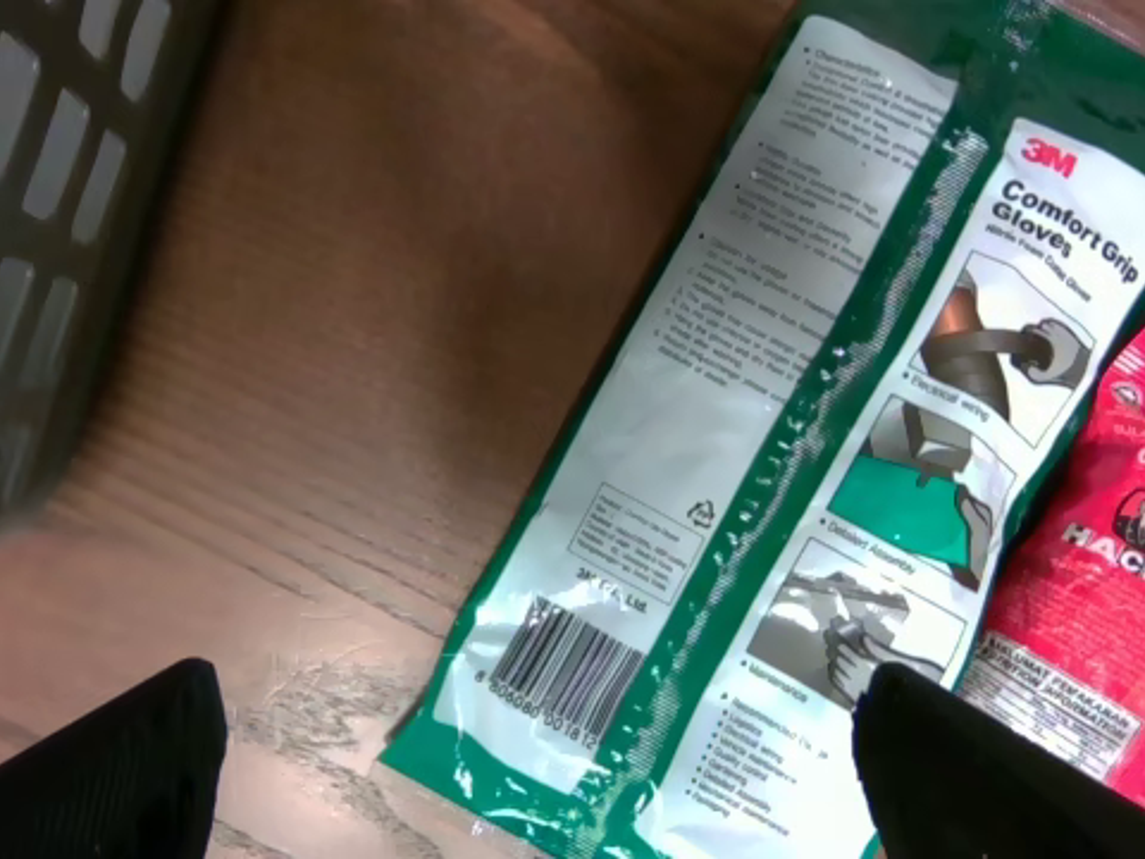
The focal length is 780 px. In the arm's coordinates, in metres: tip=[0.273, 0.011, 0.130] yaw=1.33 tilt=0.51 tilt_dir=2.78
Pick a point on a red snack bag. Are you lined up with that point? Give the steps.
Red snack bag: at (1131, 669)
Where the gripper would land: (499, 568)
Offset right in the picture: about 0.173 m
Offset up in the picture: about -0.024 m
Picture right, in the arm's axes = (cos(yaw), sin(yaw)) = (cos(1.33), sin(1.33)) = (0.238, 0.971)
Picture up, in the arm's axes = (-sin(yaw), cos(yaw)) = (-0.971, 0.238)
Move = offset right * picture right + offset up * picture up = 0.173 * (0.238, 0.971) + (-0.024) * (-0.971, 0.238) = (0.064, 0.162) m
New position = tip + move = (0.273, 0.011) + (0.064, 0.162) = (0.337, 0.173) m
Length of the move = sqrt(0.064^2 + 0.162^2) = 0.174 m
Lined up (within 0.02 m)? 0.174 >= 0.02, so no
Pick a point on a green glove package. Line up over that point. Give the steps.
Green glove package: at (972, 168)
Where the gripper would land: (499, 568)
Offset right in the picture: about 0.138 m
Offset up in the picture: about 0.119 m
Picture right, in the arm's axes = (cos(yaw), sin(yaw)) = (cos(1.33), sin(1.33)) = (0.238, 0.971)
Picture up, in the arm's axes = (-sin(yaw), cos(yaw)) = (-0.971, 0.238)
Move = offset right * picture right + offset up * picture up = 0.138 * (0.238, 0.971) + 0.119 * (-0.971, 0.238) = (-0.083, 0.162) m
New position = tip + move = (0.273, 0.011) + (-0.083, 0.162) = (0.190, 0.173) m
Length of the move = sqrt((-0.083)^2 + 0.162^2) = 0.182 m
Lined up before moving (within 0.02 m)? 0.182 >= 0.02, so no
